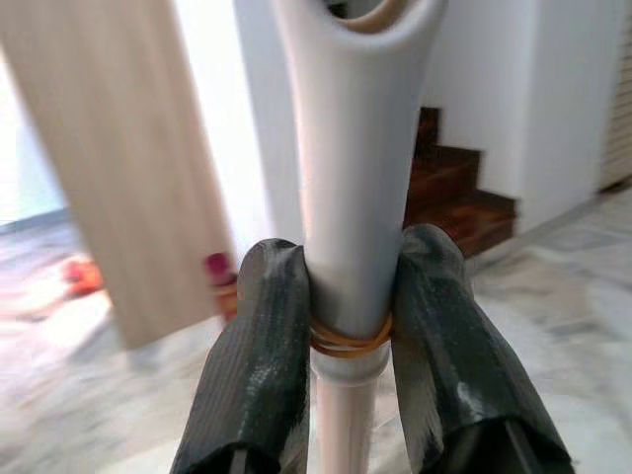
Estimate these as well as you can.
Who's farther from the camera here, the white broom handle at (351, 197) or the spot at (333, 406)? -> spot at (333, 406)
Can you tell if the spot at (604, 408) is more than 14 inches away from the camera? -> yes
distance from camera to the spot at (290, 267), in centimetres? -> 7.9
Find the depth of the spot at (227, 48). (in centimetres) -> 88.4
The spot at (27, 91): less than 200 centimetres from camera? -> yes
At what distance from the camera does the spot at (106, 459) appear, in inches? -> 36.6
